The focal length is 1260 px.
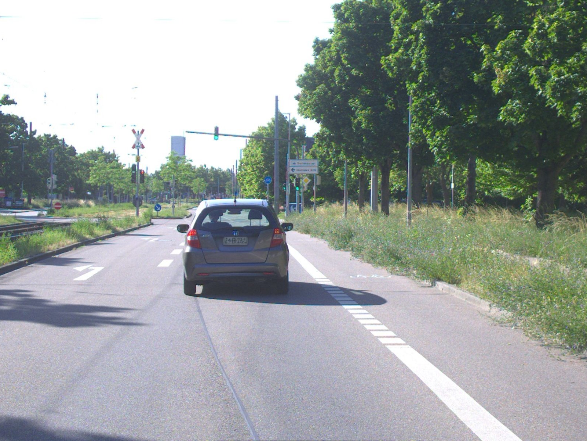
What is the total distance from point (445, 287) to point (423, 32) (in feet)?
54.7

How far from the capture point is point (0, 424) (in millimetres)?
8549

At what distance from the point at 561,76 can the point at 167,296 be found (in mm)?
11157

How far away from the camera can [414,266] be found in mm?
24148

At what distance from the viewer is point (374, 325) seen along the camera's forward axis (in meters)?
15.2

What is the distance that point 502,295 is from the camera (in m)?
15.9

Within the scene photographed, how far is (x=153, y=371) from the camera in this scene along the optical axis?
11.1m

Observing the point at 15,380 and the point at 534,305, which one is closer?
the point at 15,380

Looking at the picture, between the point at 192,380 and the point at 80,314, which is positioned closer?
the point at 192,380

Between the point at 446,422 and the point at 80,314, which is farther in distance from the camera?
the point at 80,314

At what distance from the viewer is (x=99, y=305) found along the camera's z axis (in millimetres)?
17669

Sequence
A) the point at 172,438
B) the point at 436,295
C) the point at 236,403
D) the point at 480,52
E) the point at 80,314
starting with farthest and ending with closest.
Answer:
the point at 480,52 > the point at 436,295 > the point at 80,314 > the point at 236,403 > the point at 172,438

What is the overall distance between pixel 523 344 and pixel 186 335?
12.1 feet

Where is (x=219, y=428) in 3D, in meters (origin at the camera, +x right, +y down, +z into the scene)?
(-0.49, 1.38, 8.44)

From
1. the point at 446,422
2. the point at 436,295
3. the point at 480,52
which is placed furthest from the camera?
the point at 480,52

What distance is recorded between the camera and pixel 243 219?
18.8 meters

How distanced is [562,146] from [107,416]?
2813 cm

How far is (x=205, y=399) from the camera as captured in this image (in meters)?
9.69

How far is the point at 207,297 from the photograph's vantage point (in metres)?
19.4

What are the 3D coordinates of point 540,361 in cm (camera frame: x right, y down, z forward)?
(235, 133, 1191)

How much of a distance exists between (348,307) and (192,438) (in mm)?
9566

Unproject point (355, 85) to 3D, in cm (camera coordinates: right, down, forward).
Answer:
(290, -623, 5844)

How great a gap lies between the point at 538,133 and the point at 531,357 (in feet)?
72.4
